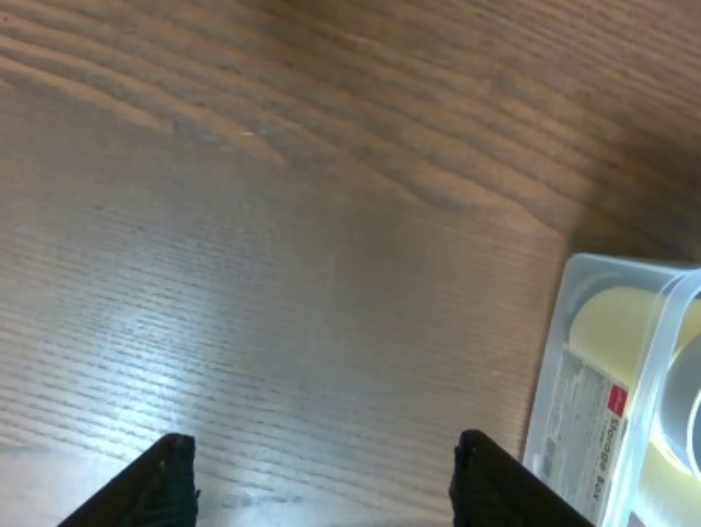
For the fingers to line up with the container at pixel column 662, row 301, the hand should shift 14.2cm right.
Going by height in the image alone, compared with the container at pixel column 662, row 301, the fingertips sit lower.
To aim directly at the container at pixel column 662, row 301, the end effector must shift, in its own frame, down.
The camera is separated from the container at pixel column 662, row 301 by 22.5cm.
